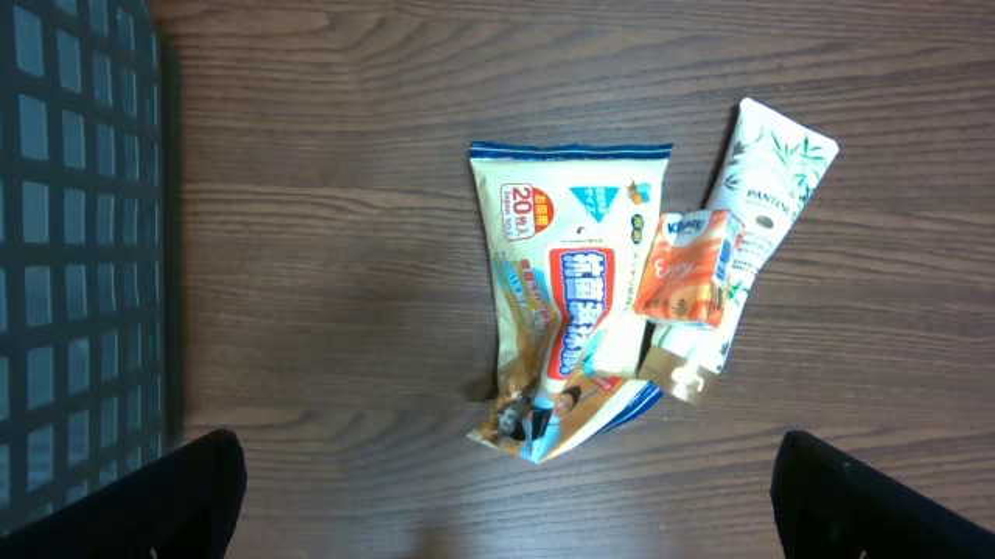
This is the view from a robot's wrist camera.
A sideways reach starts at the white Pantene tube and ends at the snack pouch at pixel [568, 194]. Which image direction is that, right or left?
left
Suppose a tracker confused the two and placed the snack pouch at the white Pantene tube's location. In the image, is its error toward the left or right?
right
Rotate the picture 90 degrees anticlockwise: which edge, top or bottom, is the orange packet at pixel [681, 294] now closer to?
top
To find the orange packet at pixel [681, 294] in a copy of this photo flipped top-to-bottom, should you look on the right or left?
right
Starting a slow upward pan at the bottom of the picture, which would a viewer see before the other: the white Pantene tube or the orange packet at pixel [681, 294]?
the orange packet
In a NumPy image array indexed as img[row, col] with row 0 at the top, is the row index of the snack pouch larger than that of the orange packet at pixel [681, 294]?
no
